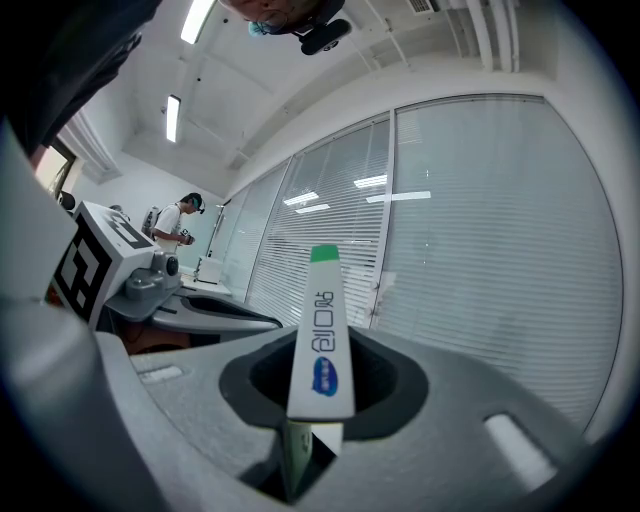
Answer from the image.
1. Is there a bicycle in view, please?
No, there is no bicycle in view.
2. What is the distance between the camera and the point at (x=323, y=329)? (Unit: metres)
0.07 m
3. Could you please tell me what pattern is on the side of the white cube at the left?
Black-and-white blocky square marker
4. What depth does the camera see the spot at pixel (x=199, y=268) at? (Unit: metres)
1.40 m
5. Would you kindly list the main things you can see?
I can see a white box with a green end, gray grippers, a cube with a printed marker, people, window blinds and ceiling lights.
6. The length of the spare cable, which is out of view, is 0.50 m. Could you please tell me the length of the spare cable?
The spare cable is 0.50 m long.
